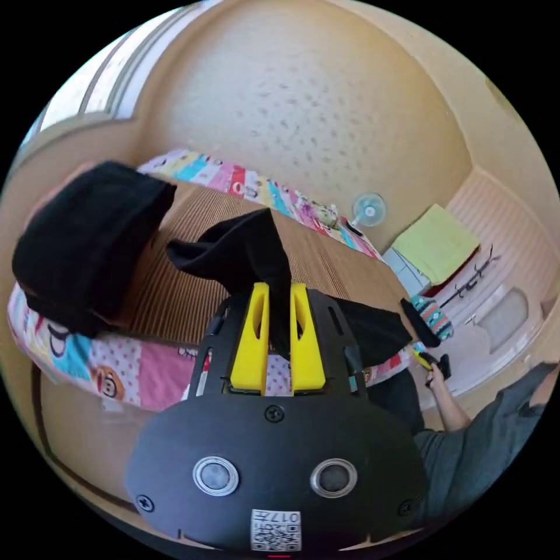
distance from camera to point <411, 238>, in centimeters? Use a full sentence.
From the lens, point <411, 238> is about 187.0 centimeters away.
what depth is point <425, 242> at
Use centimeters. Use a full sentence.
The camera sees point <425, 242> at a depth of 170.2 centimeters.
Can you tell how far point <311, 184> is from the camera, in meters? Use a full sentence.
Point <311, 184> appears at a camera distance of 1.441 meters.
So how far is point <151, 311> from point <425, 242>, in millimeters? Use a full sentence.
In the real scene, point <151, 311> and point <425, 242> are separated by 2719 millimeters, point to point.
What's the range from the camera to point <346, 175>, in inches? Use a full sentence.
Measured from the camera, point <346, 175> is 54.4 inches away.
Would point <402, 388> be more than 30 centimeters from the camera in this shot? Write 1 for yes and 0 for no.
1
